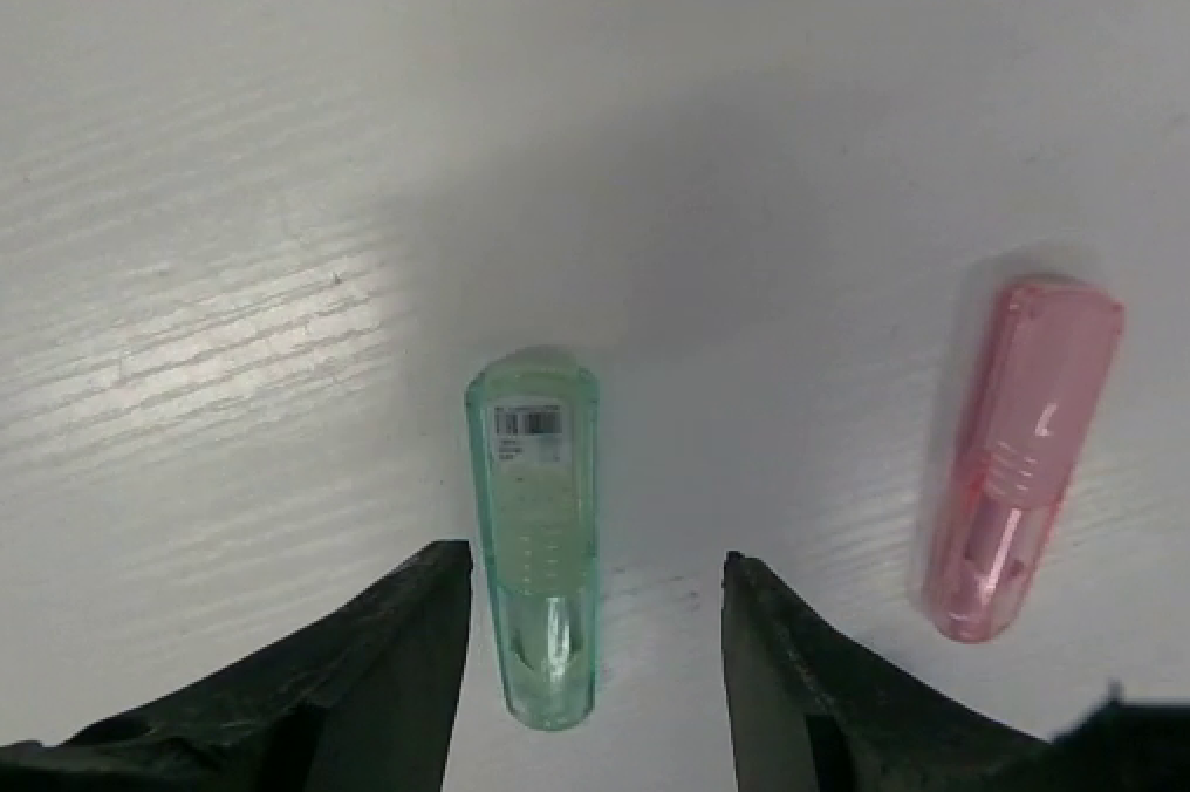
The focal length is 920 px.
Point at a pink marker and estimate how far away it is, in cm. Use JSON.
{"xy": [1022, 458], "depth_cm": 20.2}
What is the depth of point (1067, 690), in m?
0.232
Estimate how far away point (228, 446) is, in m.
0.191
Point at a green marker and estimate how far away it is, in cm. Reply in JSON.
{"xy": [532, 540], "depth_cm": 19.1}
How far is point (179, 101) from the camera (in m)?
0.171
